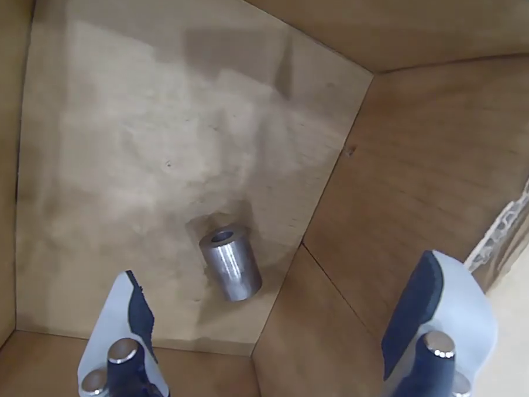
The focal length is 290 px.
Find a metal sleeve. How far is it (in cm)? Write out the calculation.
Location: (230, 267)
Endpoints: (219, 229), (248, 298)
Span in pixels = √((248 - 219)² + (298 - 229)²) = 75 px
Actual span ≈ 5.9 cm
Distance from the camera = focal length × actual span / span in pixels = 290 × 5.9 / 75 = 22.8 cm
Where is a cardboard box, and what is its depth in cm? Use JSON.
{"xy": [446, 140], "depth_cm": 14.4}
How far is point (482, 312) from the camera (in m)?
0.076
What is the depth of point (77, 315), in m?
0.234
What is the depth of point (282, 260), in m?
0.262
